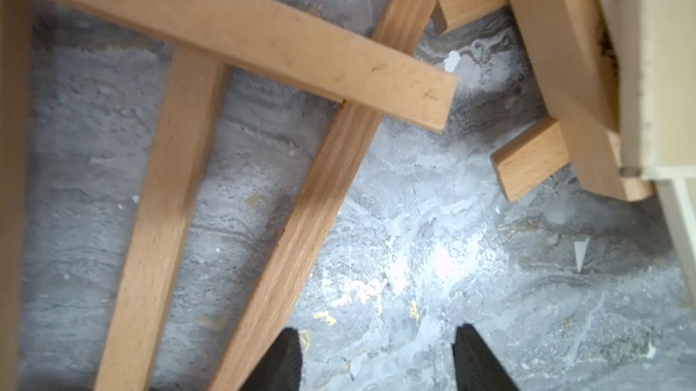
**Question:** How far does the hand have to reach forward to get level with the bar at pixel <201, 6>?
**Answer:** Approx. 1.7 in

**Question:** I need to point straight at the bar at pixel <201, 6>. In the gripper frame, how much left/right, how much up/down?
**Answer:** Left 2.1 in, up 3.2 in

